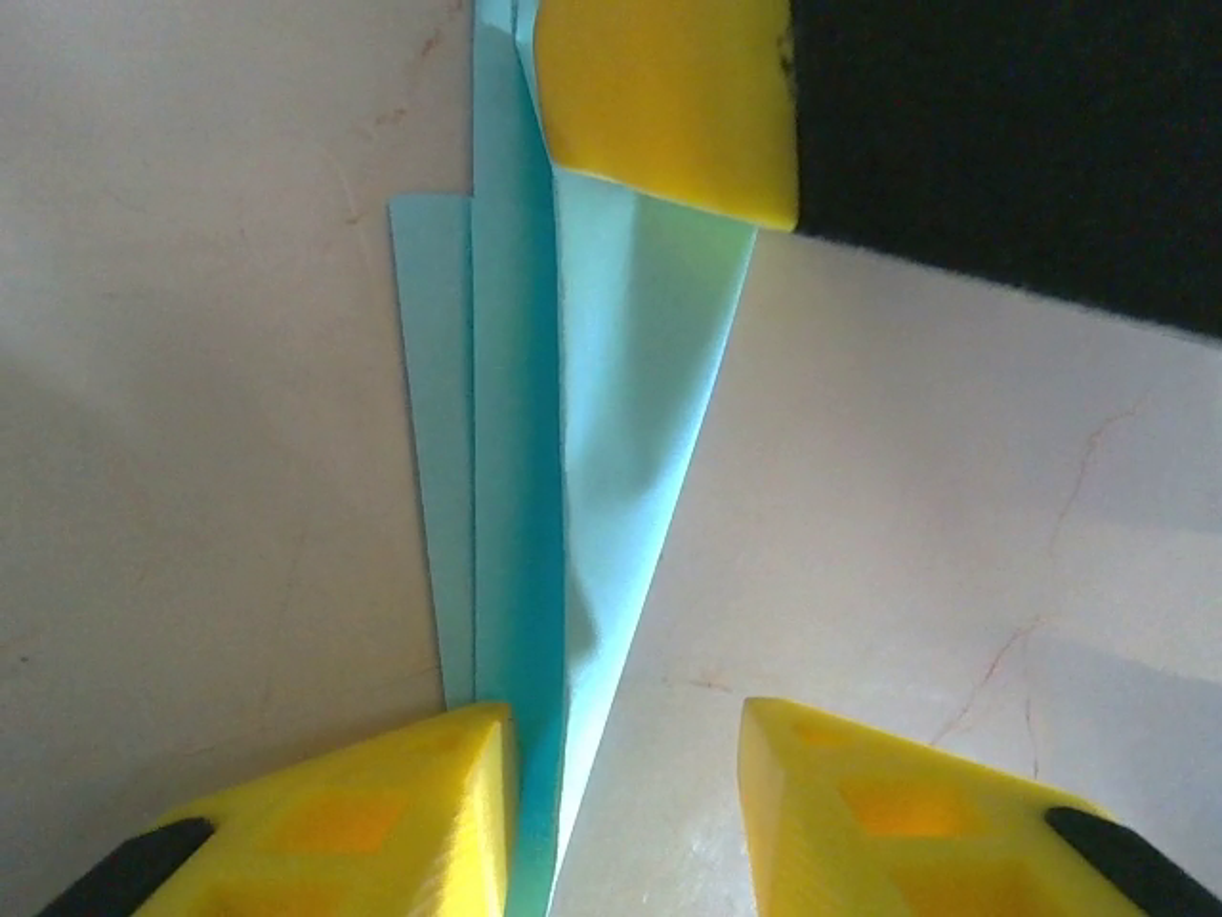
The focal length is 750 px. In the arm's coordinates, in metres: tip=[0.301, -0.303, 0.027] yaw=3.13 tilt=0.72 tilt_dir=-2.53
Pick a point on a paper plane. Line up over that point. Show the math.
Paper plane: at (631, 383)
Where the gripper would land: (586, 715)
Gap right in the image ≈ 0.006 m
Gap up in the image ≈ 0.044 m
Image right, in the arm's axes = (cos(yaw), sin(yaw)) = (cos(3.13), sin(3.13)) = (-1.000, 0.012)
Image up, in the arm's axes = (-sin(yaw), cos(yaw)) = (-0.012, -1.000)
Move = gap right × image right + gap up × image up = 0.006 × (-1.000, 0.012) + 0.044 × (-0.012, -1.000) = (-0.007, -0.044) m
Goal = tip + move = (0.301, -0.303) + (-0.007, -0.044) = (0.294, -0.347) m
Distance to move = √((-0.007)² + (-0.044)²) = 0.045 m
Lined up already (within 0.02 m)? 0.045 ≥ 0.02, so no
